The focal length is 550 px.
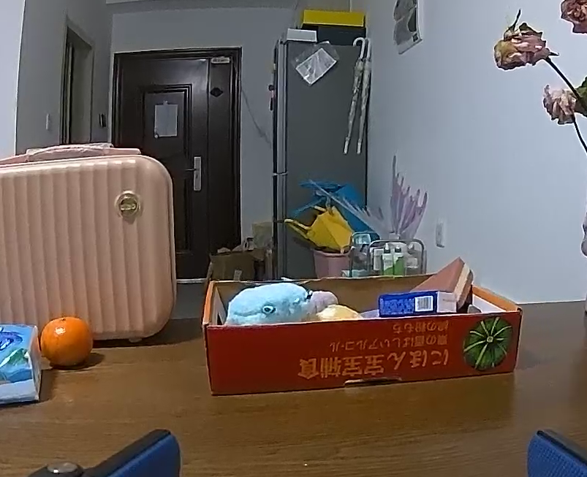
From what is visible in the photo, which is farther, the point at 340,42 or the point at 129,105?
the point at 129,105

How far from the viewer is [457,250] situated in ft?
6.429

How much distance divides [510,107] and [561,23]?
1.180ft

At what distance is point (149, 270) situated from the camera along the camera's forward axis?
0.661 meters

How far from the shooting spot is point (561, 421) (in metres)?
0.418

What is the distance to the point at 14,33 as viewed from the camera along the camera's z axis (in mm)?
2530

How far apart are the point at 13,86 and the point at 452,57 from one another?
2176 mm

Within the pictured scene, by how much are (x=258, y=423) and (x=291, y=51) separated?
3032mm

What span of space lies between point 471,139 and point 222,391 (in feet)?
5.091

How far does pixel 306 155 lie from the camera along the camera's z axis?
3269 millimetres

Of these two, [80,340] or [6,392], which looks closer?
[6,392]

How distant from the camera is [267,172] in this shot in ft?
16.521

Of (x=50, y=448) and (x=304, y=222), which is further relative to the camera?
(x=304, y=222)

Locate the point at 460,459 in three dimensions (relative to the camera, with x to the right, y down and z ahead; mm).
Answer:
(123, 164, 369)

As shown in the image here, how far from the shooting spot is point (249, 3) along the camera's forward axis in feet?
15.392

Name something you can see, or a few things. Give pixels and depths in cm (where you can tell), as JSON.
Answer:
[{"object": "pink suitcase", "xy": [63, 243], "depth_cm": 64.0}, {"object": "light blue plush toy", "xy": [267, 302], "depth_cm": 53.8}, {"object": "yellow soft toy", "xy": [338, 313]}, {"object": "blue carton", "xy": [408, 305]}, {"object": "red cardboard box", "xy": [359, 356], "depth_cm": 51.9}, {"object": "tilted pink-brown box", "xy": [457, 280], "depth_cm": 64.4}]

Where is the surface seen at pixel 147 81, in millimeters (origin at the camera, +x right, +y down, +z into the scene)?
(-1362, -1461, 4795)

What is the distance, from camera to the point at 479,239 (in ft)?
5.801
